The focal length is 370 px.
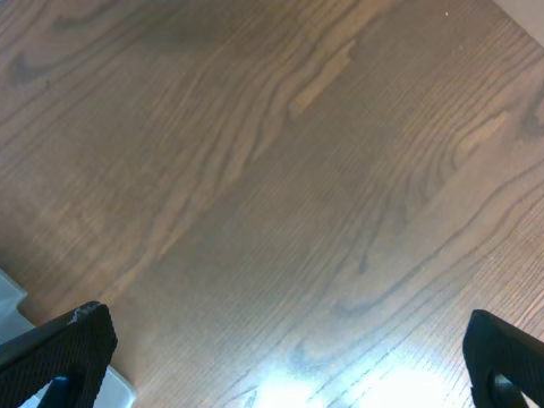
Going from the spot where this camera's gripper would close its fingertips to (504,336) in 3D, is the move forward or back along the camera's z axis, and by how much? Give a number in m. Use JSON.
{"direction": "back", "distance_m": 0.018}

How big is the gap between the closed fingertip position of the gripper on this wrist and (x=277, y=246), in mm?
327

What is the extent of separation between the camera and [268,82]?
43.3 centimetres

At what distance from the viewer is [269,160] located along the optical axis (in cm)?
42.8

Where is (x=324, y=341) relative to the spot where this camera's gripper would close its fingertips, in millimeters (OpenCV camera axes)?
(57, 122, 320)

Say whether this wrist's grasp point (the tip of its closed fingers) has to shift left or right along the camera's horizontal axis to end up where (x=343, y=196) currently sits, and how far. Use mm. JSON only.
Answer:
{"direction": "right", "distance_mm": 81}

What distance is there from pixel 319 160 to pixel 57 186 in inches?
11.96

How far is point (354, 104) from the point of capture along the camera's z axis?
1.413 feet

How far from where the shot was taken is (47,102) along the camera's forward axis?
435mm

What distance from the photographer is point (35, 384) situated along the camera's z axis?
2.75 inches

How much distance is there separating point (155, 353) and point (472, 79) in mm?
488

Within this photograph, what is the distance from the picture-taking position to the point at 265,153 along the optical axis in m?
0.43

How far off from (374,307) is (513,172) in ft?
0.76

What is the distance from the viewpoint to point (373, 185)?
0.42 metres

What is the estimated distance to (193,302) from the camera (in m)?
0.42

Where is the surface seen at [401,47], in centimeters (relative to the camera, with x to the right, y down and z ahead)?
(15.6, -18.9, 43.4)

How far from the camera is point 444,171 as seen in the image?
0.42 m

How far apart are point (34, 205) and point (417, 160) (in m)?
0.45

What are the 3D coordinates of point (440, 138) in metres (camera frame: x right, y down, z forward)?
(0.200, -0.077, 0.427)

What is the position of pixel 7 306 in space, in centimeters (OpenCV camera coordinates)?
(-27.8, 10.8, 39.2)

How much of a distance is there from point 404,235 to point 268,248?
15.8 cm

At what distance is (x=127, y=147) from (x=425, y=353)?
0.42 metres
